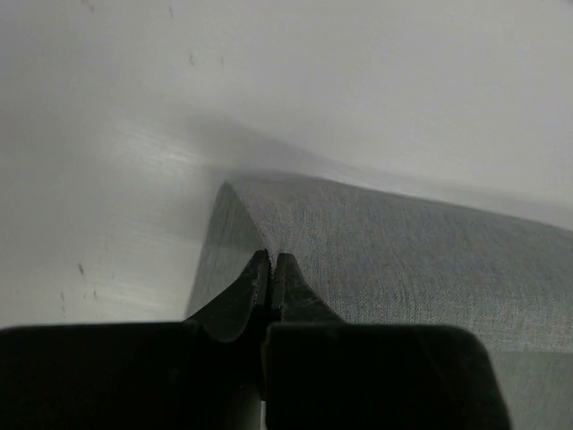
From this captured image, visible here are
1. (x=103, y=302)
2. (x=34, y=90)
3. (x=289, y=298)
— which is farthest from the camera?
(x=103, y=302)

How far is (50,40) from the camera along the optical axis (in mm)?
205

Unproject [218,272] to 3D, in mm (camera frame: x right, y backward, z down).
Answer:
(-50, -247, 37)

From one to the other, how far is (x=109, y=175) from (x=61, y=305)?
0.309ft

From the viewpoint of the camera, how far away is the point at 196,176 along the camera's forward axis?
23.4cm

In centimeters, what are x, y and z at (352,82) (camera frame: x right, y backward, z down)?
(4.4, -24.3, -9.5)

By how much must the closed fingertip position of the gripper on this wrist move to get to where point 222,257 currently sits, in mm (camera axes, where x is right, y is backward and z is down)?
(-41, -96, 10)

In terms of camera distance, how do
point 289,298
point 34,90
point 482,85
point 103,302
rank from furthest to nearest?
point 482,85 > point 103,302 > point 34,90 > point 289,298

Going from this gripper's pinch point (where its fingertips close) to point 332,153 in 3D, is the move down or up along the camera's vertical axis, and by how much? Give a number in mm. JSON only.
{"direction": "up", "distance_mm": 63}

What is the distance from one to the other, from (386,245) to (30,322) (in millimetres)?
243

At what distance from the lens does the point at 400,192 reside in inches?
10.42

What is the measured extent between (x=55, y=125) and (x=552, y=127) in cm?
36.5

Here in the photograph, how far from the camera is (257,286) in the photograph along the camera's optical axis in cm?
10.2

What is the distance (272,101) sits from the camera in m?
0.235

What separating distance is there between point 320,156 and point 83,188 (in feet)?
0.516

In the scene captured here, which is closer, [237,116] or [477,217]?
[237,116]

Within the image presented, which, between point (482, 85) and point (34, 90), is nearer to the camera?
point (34, 90)

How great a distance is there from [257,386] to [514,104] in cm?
29.8

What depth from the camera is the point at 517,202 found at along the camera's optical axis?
0.287m

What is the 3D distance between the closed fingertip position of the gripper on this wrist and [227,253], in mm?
102

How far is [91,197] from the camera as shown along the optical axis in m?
0.224

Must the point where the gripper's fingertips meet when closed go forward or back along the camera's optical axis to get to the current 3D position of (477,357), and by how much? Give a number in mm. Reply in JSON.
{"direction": "back", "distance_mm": 117}

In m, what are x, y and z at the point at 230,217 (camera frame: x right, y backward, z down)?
(-0.040, -0.241, -0.002)

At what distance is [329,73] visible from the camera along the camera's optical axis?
0.239m

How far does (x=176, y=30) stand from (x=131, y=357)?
0.233 meters

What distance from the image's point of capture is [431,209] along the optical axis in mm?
268

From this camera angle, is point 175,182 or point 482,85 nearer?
point 175,182
